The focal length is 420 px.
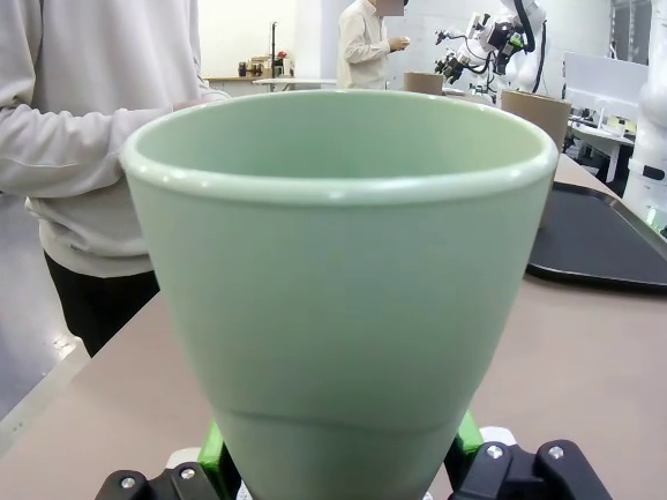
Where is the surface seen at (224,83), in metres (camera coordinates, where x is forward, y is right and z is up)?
(4.364, -1.227, 1.880)

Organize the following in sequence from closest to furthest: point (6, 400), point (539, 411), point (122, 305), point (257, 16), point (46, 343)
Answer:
point (539, 411), point (122, 305), point (6, 400), point (46, 343), point (257, 16)

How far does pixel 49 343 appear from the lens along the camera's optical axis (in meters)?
1.470

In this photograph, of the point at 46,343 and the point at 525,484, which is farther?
the point at 46,343

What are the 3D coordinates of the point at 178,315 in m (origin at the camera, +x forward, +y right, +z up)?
(0.065, -0.026, -0.011)

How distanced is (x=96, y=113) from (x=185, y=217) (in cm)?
47.8

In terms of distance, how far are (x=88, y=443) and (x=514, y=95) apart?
1.583 ft

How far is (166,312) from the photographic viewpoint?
0.994ft

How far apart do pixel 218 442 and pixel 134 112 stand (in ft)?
1.458

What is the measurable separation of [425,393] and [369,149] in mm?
67

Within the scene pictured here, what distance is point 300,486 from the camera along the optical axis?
0.080 m

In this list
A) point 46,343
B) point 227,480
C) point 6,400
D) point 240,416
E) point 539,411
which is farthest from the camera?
point 46,343

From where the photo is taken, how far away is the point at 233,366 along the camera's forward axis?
6.3 cm

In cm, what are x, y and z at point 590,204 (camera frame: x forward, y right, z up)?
(56.9, 40.4, 7.1)

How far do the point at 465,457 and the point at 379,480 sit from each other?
2.8 centimetres

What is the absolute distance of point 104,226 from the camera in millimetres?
470

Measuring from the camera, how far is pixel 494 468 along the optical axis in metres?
0.082

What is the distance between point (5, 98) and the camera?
0.335 metres

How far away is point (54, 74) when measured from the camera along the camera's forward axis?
39.0cm

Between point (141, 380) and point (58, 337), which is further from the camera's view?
point (58, 337)

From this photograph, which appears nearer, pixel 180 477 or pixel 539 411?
pixel 180 477

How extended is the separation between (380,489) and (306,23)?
167.40 inches

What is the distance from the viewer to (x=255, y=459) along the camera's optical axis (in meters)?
0.080
